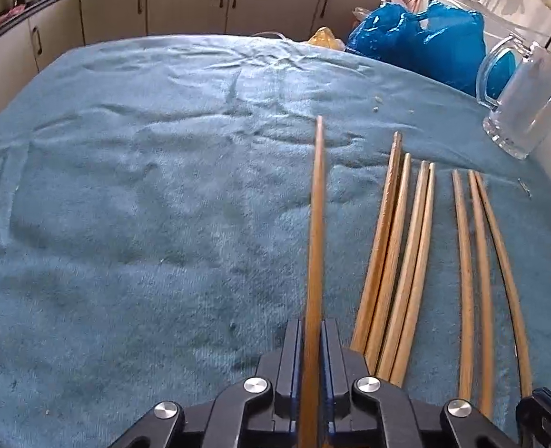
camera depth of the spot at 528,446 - 82 millimeters.
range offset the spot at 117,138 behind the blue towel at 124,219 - 38 millimeters.
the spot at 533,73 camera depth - 204 millimeters.
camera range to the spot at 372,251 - 152 millimeters.
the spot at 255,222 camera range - 157 millimeters.
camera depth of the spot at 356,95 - 262 millimeters.
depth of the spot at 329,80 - 272 millimeters.
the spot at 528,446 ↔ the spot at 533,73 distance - 369 millimeters.
